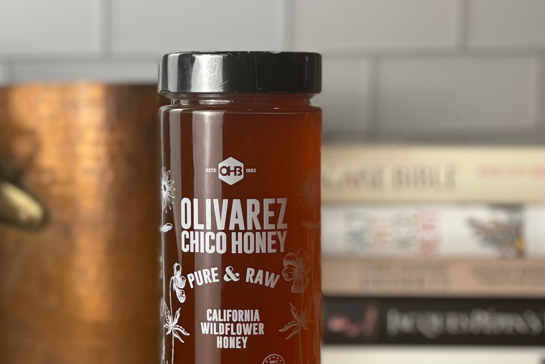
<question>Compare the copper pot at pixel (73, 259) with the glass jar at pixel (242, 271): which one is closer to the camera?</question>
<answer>glass jar</answer>
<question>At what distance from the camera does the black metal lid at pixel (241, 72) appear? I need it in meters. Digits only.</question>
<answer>0.602</answer>
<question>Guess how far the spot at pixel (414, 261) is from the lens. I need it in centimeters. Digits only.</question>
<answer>95.8</answer>
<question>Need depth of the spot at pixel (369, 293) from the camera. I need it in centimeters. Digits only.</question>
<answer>96.2</answer>
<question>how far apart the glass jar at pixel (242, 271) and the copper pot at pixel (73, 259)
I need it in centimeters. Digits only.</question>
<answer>28.6</answer>
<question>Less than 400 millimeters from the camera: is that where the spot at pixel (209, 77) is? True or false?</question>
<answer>false</answer>
